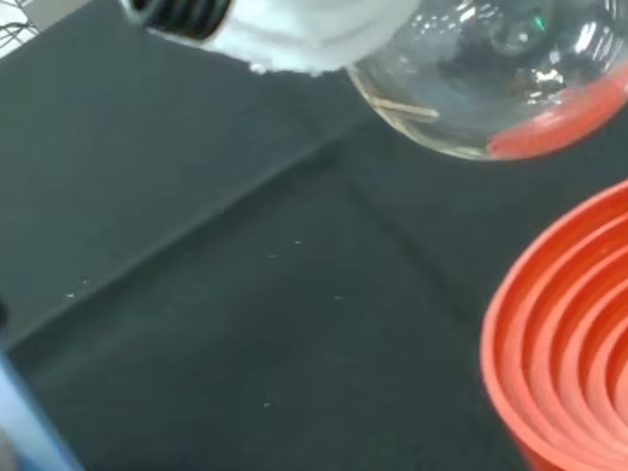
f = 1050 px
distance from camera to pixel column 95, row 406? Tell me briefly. Pixel column 95, row 406 is at a depth of 37.1 cm.
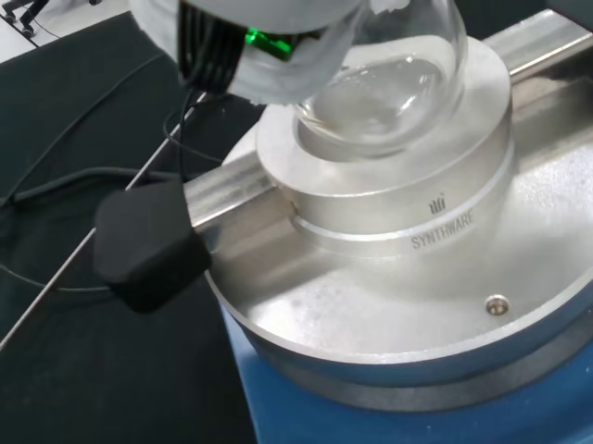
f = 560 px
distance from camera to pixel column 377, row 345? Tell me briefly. Pixel column 377, row 345 is at a depth of 14.5 cm.
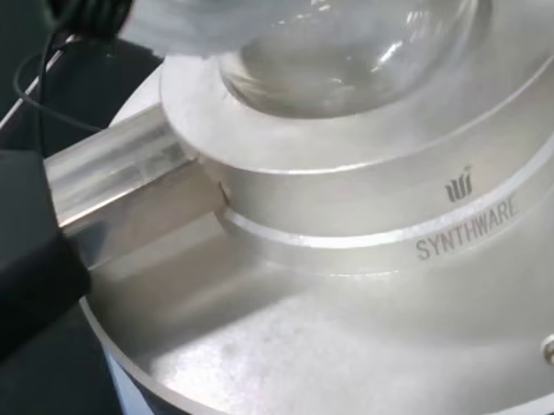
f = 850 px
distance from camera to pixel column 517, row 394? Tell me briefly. Pixel column 517, row 394 is at a depth of 12.9 cm.
